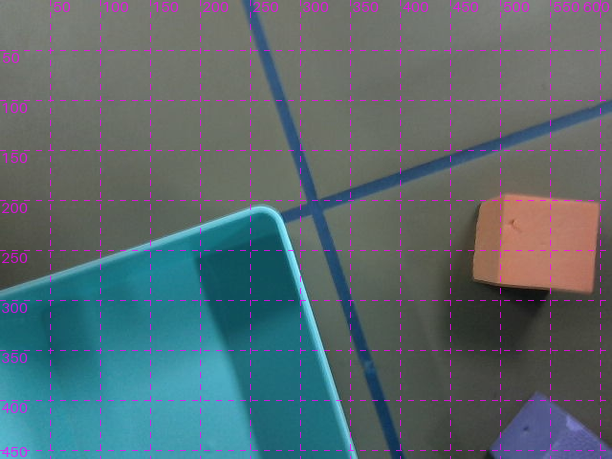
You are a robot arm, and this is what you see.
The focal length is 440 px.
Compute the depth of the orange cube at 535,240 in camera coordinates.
Close to 0.302 m.
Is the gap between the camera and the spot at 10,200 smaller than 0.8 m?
Yes
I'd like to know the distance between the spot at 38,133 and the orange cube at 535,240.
0.410 m or so.
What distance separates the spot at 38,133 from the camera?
It's roughly 0.388 m from the lens.
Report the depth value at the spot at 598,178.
0.357 m from the camera.
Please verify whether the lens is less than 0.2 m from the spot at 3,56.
No
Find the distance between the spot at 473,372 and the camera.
Maybe 0.358 m.
